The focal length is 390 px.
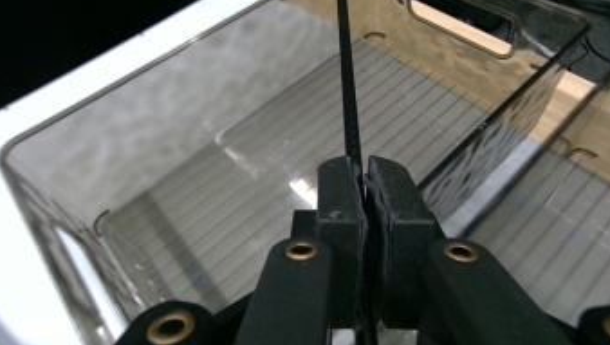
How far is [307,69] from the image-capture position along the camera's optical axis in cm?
29.8

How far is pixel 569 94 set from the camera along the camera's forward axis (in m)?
0.256

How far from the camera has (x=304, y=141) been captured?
263 millimetres

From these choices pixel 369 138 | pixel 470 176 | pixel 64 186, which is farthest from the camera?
pixel 369 138

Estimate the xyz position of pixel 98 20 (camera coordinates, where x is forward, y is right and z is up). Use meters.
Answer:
(0.550, -0.289, 0.213)

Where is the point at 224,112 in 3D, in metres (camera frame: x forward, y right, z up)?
(0.269, -0.055, 0.041)

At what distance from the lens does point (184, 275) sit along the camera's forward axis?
22.2 centimetres

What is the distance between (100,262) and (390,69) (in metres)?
0.226

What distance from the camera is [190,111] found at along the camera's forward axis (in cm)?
25.0

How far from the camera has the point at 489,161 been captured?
0.689ft

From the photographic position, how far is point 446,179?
0.167 m

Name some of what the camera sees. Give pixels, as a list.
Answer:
- black chopstick (347, 69)

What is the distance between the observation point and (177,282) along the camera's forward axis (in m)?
0.221

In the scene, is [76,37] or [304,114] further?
[76,37]

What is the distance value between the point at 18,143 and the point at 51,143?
0.015 meters

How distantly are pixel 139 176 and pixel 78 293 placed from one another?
112mm

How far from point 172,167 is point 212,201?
0.137ft

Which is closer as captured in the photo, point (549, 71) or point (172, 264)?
point (549, 71)
